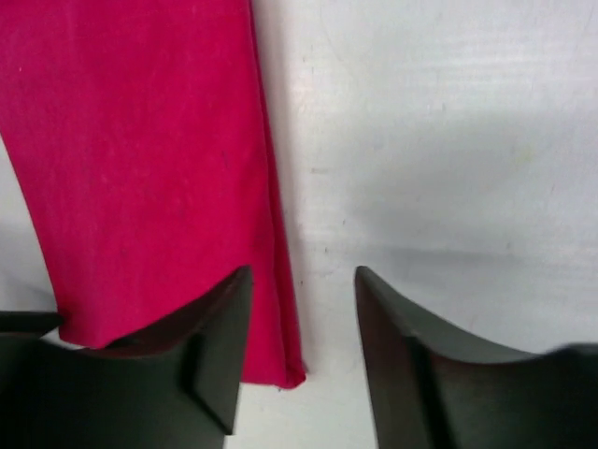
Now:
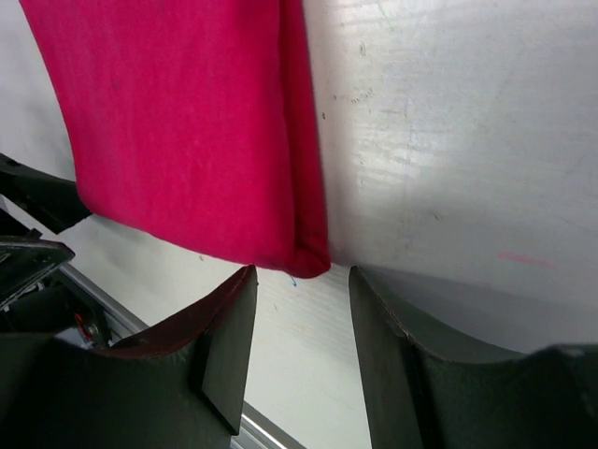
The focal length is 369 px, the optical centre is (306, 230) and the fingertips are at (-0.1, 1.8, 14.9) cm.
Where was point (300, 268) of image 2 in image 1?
[288, 383]
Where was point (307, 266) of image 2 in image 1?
[292, 381]
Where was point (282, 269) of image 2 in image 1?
[275, 386]
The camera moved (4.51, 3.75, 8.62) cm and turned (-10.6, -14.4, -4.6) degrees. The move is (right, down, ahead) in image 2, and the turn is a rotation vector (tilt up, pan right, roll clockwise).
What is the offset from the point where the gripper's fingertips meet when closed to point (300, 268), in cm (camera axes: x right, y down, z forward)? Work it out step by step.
In image 1: (288, 383)
Lens distortion: small
Without the rotation = (288, 383) rotated by (10.6, 14.4, 4.6) degrees = (371, 311)
Shift in x = 371 − 300 = 71 px
Pixels from centre = 371 − 306 = 65 px
Depth = (focal length × move right − pixels from centre × move ahead) / shift = (369 × 4.51 − 65 × 8.62) / 71 = (1664.19 − 560.3) / 71 = 1103.89 / 71 = 15.5 cm
Right of the camera = (x − centre x) × depth / focal length = (300 − 306) × 15.5 / 369 = -0.3 cm
Down from the camera = (y − centre y) × depth / focal length = (268 − 230) × 15.5 / 369 = 1.6 cm
Offset = (right, down, depth) − fingertips = (-0.3, 1.6, 15.5) − (-0.1, 1.8, 14.9) = (-0.2, -0.2, 0.6) cm
Between the fingers? yes
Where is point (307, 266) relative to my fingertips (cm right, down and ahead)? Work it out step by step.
In image 1: (292, 381)
Lens distortion: small
Without the rotation = (292, 381) rotated by (10.6, 14.4, 4.6) degrees = (375, 310)
Shift in x = 375 − 307 = 68 px
Pixels from centre = 375 − 306 = 69 px
Depth = (focal length × move right − pixels from centre × move ahead) / shift = (369 × 4.51 − 69 × 8.62) / 68 = (1664.19 − 594.78) / 68 = 1069.41 / 68 = 15.7 cm
Right of the camera = (x − centre x) × depth / focal length = (307 − 306) × 15.7 / 369 = 0.0 cm
Down from the camera = (y − centre y) × depth / focal length = (266 − 230) × 15.7 / 369 = 1.5 cm
Offset = (right, down, depth) − fingertips = (0.0, 1.5, 15.7) − (-0.1, 1.8, 14.9) = (0.1, -0.3, 0.8) cm
Between the fingers? maybe
